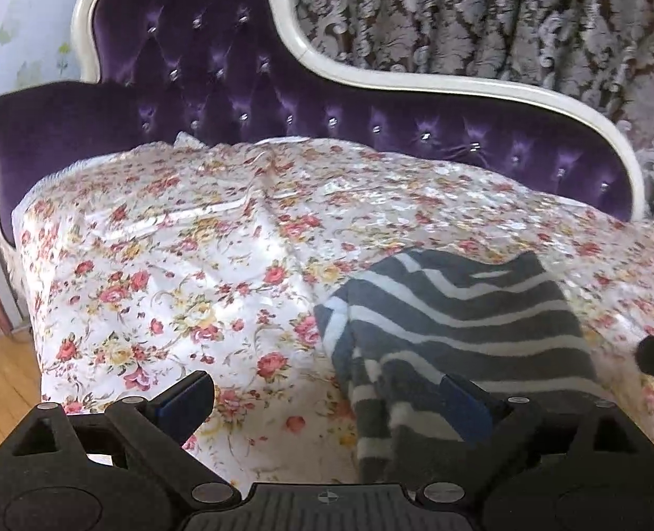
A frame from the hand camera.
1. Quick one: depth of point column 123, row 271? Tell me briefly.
Roughly 0.365 m from the viewpoint.
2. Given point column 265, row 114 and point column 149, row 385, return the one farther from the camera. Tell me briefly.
Point column 265, row 114 is further away.
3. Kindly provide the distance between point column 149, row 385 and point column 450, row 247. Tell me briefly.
Estimated: 0.325 m.
